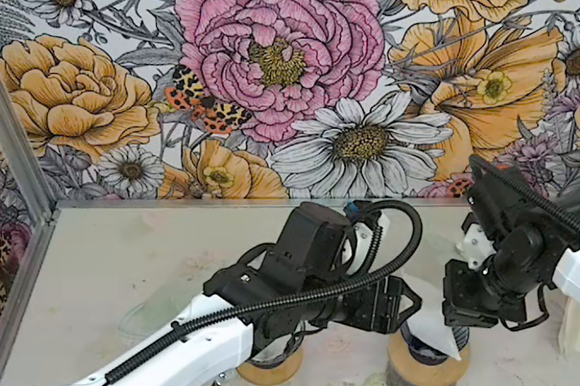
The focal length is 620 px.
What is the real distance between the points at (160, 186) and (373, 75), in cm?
48.3
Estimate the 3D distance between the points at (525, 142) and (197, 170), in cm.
63.1
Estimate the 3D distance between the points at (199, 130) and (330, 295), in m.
0.690
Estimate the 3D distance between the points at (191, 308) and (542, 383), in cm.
64.8
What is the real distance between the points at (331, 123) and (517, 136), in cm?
34.8
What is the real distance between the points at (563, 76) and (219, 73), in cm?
58.6
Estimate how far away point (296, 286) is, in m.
0.624
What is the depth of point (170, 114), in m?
1.121
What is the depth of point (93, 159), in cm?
119.8
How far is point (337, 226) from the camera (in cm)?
63.1
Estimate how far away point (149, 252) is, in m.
1.166
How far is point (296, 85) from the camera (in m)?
1.079
